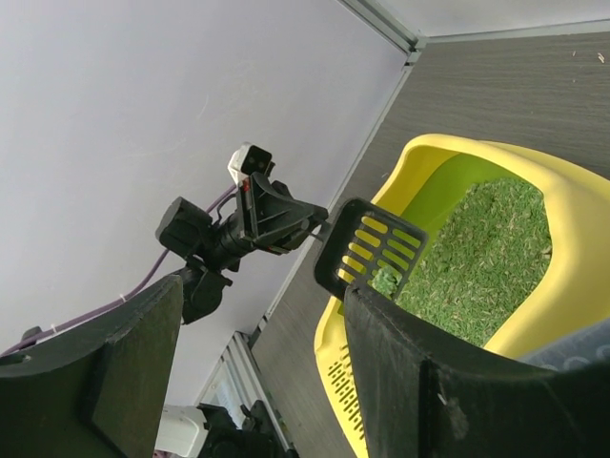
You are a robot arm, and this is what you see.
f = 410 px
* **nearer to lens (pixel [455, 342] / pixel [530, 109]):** pixel [455, 342]
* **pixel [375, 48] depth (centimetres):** 85
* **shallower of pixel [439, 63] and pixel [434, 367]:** pixel [434, 367]
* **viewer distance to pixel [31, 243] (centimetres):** 71
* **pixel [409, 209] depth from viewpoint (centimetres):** 54
